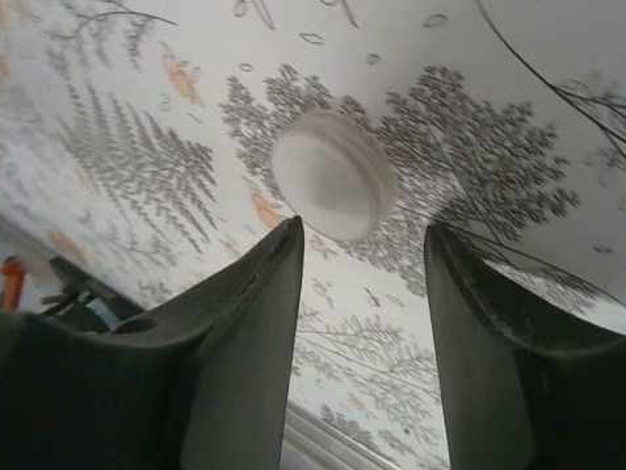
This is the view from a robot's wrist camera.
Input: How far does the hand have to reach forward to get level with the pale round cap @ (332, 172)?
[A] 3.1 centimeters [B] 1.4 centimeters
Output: [B] 1.4 centimeters
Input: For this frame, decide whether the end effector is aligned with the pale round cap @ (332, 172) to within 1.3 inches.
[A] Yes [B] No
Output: [A] Yes
